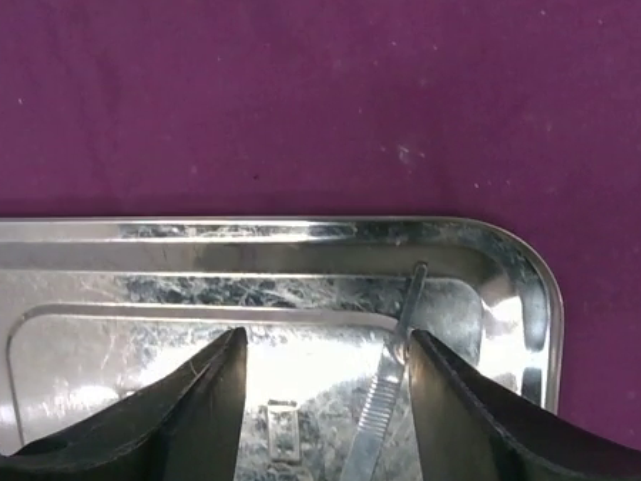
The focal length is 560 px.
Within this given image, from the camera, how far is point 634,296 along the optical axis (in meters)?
0.172

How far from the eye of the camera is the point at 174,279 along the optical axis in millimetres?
202

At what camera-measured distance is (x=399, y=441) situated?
195 mm

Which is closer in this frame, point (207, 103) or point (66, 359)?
point (207, 103)

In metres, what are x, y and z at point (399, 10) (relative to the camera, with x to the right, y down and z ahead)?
(0.024, -0.069, 0.172)

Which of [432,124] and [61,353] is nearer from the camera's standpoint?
[432,124]

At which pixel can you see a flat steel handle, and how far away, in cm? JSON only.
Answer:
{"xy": [378, 446], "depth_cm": 19.7}

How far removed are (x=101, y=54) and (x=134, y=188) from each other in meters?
0.046

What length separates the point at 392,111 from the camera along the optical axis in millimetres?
178

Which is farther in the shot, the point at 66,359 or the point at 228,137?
the point at 66,359

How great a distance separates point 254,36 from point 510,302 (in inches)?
4.65

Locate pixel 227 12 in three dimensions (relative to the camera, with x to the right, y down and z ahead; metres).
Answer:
(-0.030, -0.073, 0.183)

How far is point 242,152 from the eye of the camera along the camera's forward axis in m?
0.190

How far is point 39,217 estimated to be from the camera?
0.210m

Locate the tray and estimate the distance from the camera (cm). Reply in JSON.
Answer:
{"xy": [36, 296], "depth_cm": 21.5}

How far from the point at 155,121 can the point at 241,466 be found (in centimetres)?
13.0

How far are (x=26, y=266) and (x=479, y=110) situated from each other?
172 mm

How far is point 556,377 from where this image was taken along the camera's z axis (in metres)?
0.179

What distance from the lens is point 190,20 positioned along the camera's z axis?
18.6 centimetres
